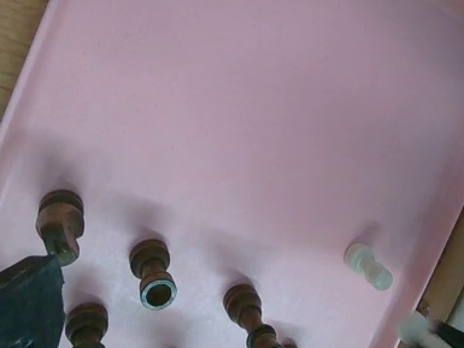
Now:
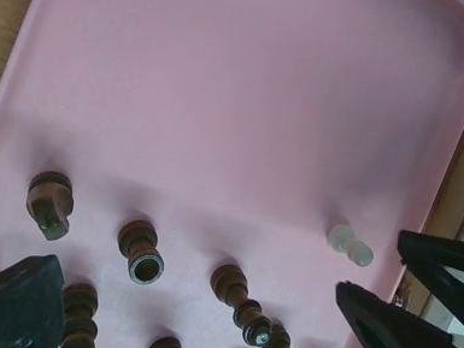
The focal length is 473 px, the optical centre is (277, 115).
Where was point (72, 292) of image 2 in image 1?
[82, 312]
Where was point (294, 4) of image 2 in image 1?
[317, 16]
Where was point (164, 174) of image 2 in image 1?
[178, 192]
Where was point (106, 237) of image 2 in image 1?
[117, 256]
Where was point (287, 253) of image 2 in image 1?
[303, 273]
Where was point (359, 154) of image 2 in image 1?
[380, 172]
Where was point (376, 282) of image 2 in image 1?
[394, 304]
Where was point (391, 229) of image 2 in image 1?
[411, 250]
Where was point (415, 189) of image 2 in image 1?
[436, 208]
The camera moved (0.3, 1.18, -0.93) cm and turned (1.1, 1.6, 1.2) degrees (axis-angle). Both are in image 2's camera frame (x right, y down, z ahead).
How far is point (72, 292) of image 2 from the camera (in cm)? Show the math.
Same point in image 1: (82, 312)
Lens distortion: small
Without the rotation = (82, 312) rotated by (-1.1, -1.6, -1.2) degrees = (69, 329)
Parallax in y = 329 - 292 = 37 px
Pixels from centre = 329 - 115 = 214 px
Depth = (focal length × move down - pixels from centre × move ahead) / parallax = (473 × 1.18 - 214 × (-0.93)) / 37 = (558.14 - (-199.02)) / 37 = 757.16 / 37 = 20.5 cm
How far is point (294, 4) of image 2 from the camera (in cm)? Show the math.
Same point in image 1: (317, 16)
Lens distortion: small
Without the rotation = (317, 16) rotated by (-1.1, -1.6, -1.2) degrees = (302, 25)
Parallax in y = 25 - 4 = 21 px
Pixels from centre = 25 - 115 = -90 px
Depth = (focal length × move down - pixels from centre × move ahead) / parallax = (473 × 1.18 - (-90) × (-0.93)) / 21 = (558.14 - 83.7) / 21 = 474.44 / 21 = 22.6 cm
